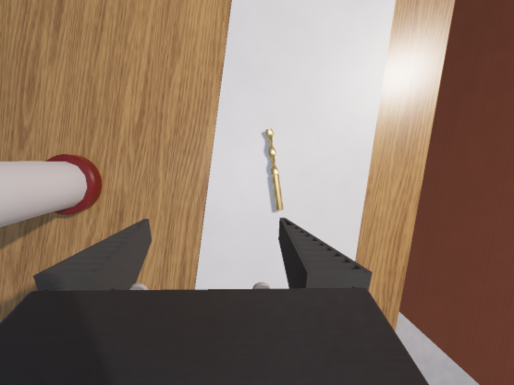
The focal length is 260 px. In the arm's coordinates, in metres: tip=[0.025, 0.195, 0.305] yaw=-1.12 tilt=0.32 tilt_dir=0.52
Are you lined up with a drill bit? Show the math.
Drill bit: at (275, 172)
Going straight down, the gripper lands at: (232, 186)
Error right in the image ≈ 0.064 m
Error up in the image ≈ 0.021 m
Image right, in the arm's axes = (cos(yaw), sin(yaw)) = (cos(-1.12), sin(-1.12)) = (0.436, -0.900)
Image up, in the arm's axes = (-sin(yaw), cos(yaw)) = (0.900, 0.436)
Move = error right × image right + error up × image up = 0.064 × (0.436, -0.900) + 0.021 × (0.900, 0.436) = (0.047, -0.048) m
Target = tip + move = (0.025, 0.195) + (0.047, -0.048) = (0.072, 0.147) m
Distance to move = √(0.047² + (-0.048)²) = 0.067 m
Lined up (within 0.02 m)? 0.067 ≥ 0.02, so no
